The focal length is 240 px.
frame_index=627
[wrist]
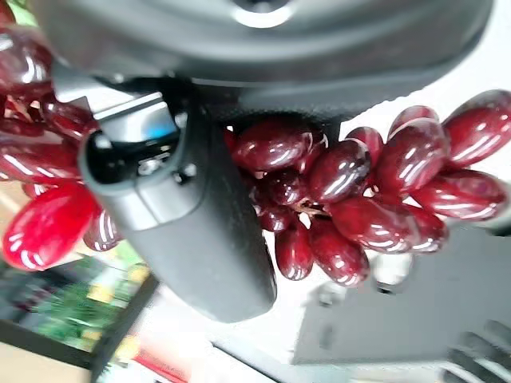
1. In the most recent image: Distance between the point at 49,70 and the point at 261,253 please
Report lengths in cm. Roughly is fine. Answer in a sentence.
My estimate is 10 centimetres.
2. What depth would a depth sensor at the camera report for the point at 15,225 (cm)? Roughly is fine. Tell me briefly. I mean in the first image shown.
Roughly 9 centimetres.
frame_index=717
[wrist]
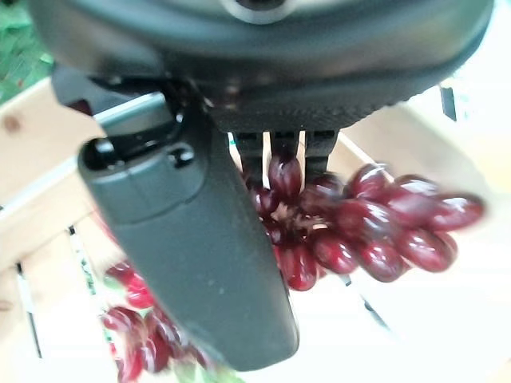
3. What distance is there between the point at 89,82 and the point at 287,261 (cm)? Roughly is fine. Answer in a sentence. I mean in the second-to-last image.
It comes to 9 centimetres.
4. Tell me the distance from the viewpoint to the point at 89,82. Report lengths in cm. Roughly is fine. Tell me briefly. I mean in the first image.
Around 5 centimetres.
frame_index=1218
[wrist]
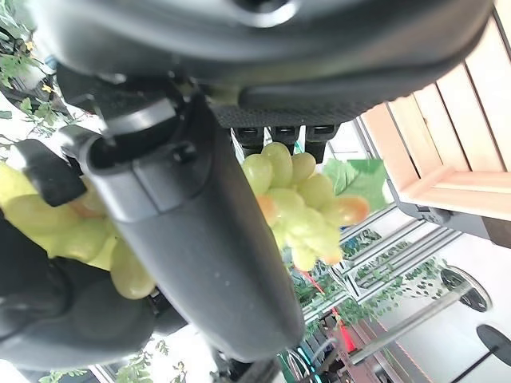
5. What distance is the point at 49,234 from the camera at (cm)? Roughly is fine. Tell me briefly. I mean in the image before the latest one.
About 21 centimetres.
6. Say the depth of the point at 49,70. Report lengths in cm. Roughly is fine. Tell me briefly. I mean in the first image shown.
8 centimetres or so.
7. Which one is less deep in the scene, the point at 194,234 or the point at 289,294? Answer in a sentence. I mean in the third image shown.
The point at 194,234 is nearer.
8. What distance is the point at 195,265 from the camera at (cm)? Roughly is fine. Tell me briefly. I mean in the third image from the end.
About 7 centimetres.
